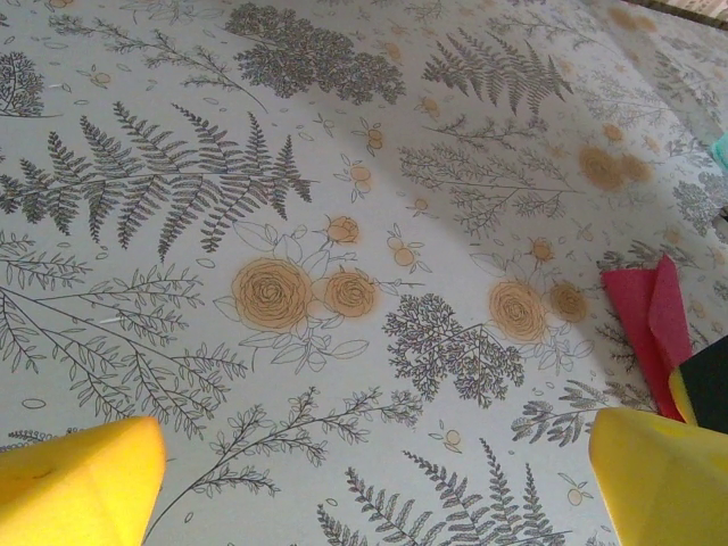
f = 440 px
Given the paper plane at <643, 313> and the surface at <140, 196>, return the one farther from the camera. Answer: the paper plane at <643, 313>
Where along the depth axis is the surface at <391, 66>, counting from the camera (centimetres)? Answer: 33.5 cm
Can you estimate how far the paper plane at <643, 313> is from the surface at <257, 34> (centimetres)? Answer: 32.4 cm
